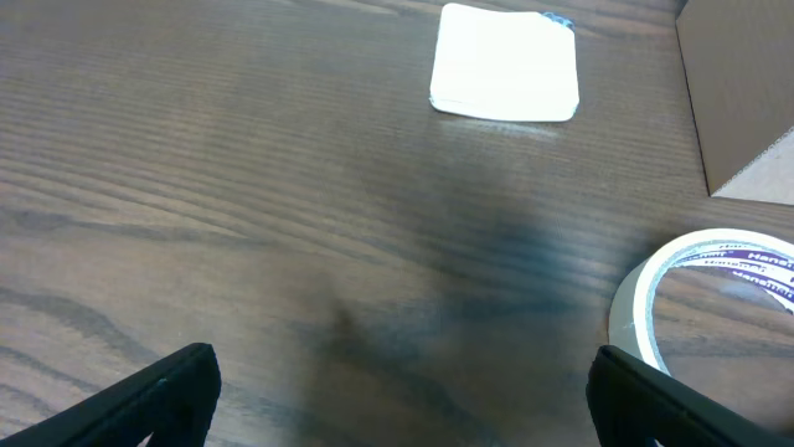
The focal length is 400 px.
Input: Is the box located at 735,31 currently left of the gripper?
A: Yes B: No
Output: B: No
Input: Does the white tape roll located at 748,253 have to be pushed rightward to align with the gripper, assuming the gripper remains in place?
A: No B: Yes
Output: A: No
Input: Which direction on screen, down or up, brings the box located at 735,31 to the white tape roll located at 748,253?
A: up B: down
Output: B: down
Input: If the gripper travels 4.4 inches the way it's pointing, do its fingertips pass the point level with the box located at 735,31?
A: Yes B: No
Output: B: No
